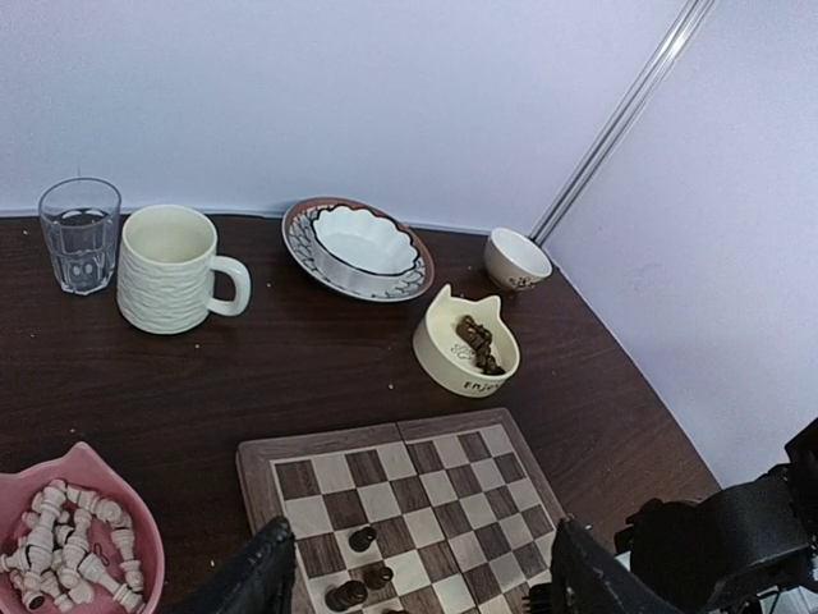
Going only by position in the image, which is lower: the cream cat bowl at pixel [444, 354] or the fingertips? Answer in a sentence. In the image, the fingertips appear lower than the cream cat bowl at pixel [444, 354].
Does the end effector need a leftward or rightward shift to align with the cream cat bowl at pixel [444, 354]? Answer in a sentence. With respect to the fingers, the cream cat bowl at pixel [444, 354] is located on the right.
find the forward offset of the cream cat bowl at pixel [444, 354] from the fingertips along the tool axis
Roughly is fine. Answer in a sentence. Looking down the gripper's axis, the fingertips are behind the cream cat bowl at pixel [444, 354] by 13 inches.
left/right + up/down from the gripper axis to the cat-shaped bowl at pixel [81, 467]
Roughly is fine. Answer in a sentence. To center the cat-shaped bowl at pixel [81, 467] on the tool axis, the gripper moves 9 inches left and 4 inches down.
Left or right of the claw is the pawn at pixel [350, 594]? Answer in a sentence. Compared with the jaws, the pawn at pixel [350, 594] is off to the left.
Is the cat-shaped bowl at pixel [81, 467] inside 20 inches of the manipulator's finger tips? yes
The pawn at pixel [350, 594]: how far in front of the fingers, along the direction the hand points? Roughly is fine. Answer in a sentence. Along the tool axis, the pawn at pixel [350, 594] sits beyond the tool tip by 3 inches.
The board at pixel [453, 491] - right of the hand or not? yes
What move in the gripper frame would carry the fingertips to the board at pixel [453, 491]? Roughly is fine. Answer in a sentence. The fingertips will meet the board at pixel [453, 491] after a gripper-frame move of 1 inch right, 8 inches down and 8 inches forward.
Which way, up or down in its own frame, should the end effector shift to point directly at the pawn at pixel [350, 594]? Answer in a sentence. To aim directly at the pawn at pixel [350, 594], the end effector must shift, in its own frame, down.
